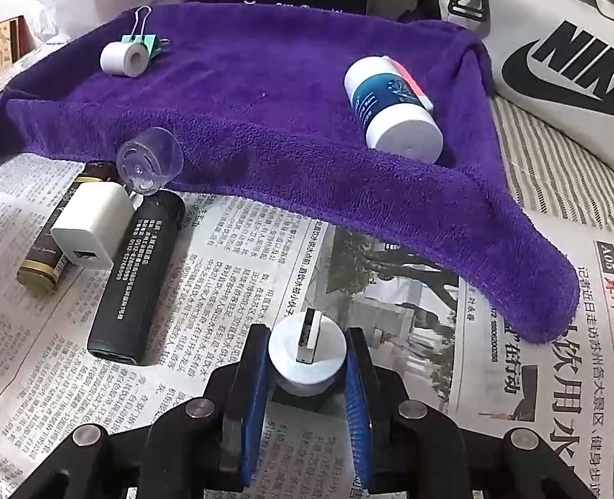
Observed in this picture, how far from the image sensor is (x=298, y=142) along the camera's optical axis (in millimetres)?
141

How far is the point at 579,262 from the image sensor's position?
5.83 inches

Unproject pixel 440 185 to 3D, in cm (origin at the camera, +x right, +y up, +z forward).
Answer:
(5.0, 2.4, 13.1)

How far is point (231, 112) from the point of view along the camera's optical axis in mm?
213

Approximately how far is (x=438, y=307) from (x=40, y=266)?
0.547 ft

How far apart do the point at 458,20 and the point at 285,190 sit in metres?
0.22

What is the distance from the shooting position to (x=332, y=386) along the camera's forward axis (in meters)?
0.12

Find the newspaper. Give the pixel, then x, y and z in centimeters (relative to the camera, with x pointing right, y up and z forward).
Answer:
(527, 408), at (8.1, -5.8, 11.0)

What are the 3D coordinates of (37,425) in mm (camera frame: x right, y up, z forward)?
(-95, -63, 95)

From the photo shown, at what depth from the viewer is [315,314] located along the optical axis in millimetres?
108

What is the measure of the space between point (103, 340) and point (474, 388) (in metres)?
0.13

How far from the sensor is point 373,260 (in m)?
0.15

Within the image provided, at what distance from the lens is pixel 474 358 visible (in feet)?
0.41

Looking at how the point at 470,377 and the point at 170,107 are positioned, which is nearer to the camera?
the point at 470,377

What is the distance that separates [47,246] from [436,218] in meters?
0.17

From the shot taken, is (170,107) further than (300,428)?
Yes

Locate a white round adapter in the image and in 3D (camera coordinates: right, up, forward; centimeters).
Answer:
(307, 357), at (0.0, -3.0, 10.0)

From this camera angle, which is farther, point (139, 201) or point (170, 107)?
point (170, 107)

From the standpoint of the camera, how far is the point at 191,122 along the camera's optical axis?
0.15 m

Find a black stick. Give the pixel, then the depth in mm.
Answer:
[138,278], 129 mm
